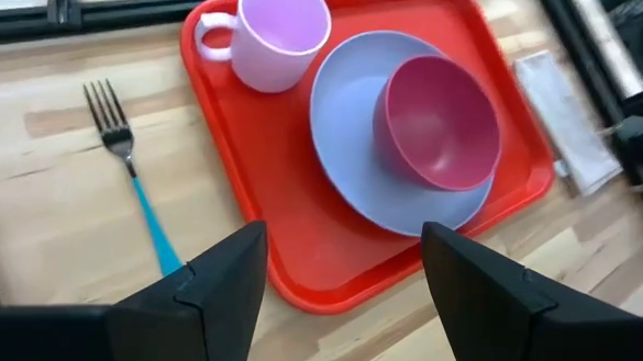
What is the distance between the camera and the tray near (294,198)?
Roughly 379 mm.
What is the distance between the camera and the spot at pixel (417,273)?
Roughly 415 mm.
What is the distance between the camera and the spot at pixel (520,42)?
Roughly 595 mm.
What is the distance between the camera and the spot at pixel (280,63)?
Roughly 327 mm.
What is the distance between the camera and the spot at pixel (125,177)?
Roughly 326 mm.
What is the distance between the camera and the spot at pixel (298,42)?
Roughly 372 mm.
